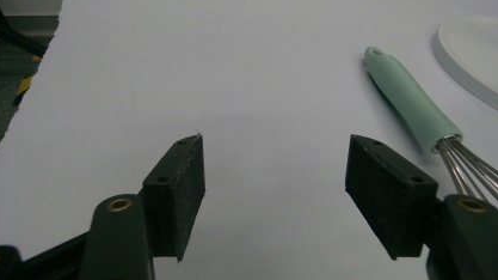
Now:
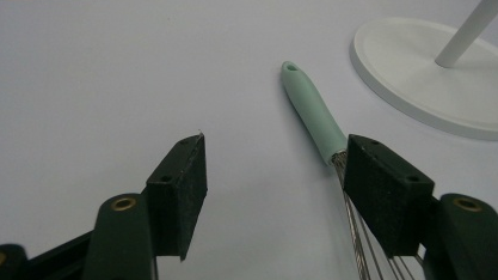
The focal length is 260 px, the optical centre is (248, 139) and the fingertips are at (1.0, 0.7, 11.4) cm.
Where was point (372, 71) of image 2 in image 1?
[460, 63]
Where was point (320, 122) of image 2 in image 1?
[419, 106]
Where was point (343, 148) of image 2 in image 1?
[451, 133]
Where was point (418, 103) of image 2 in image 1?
out of view
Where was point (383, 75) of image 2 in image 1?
[474, 70]
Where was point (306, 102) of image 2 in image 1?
[400, 85]
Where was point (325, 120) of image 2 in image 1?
[425, 104]
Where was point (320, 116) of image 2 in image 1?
[419, 100]
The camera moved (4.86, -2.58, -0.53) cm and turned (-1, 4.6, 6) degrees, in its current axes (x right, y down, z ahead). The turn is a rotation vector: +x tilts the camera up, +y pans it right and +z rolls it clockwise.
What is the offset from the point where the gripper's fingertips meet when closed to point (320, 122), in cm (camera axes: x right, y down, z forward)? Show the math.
Same point in image 1: (419, 106)
Lens distortion: small
With the camera's turn undone = (419, 106) rotated by (1, -4.6, -6) degrees = (387, 87)
Parallax in x = 387 - 320 = 67 px
Pixels from centre = 387 - 248 = 139 px
Depth = (focal length * move right - pixels from centre * move ahead) / parallax = (260 * 4.86 - 139 * (-0.53)) / 67 = (1263.6 - (-73.67)) / 67 = 1337.27 / 67 = 20.0 cm
Right of the camera = (x - centre x) * depth / focal length = (320 - 248) * 20.0 / 260 = 5.5 cm
Down from the camera = (y - centre y) * depth / focal length = (122 - 139) * 20.0 / 260 = -1.3 cm
From the fingertips = (right, down, depth) - fingertips = (5.5, -1.3, 20.0) - (1.0, 0.7, 11.4) = (4.5, -2.0, 8.6) cm
Would closing now pinch that exact spot? no
